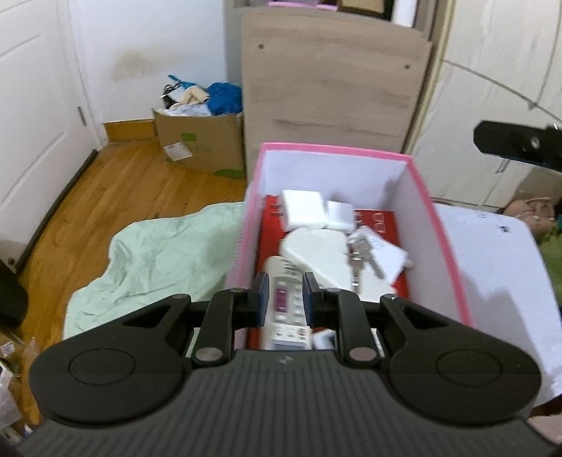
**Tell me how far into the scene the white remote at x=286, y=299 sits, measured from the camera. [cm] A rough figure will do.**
26 cm.

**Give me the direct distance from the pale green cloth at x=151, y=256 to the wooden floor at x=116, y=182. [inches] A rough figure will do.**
19 in.

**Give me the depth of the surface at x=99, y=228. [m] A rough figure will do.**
0.77 m.

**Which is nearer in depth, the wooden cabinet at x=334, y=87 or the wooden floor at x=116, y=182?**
The wooden cabinet.

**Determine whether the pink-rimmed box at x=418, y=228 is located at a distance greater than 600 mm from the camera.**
No.

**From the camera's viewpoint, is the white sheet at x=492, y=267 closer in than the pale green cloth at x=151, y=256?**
Yes.

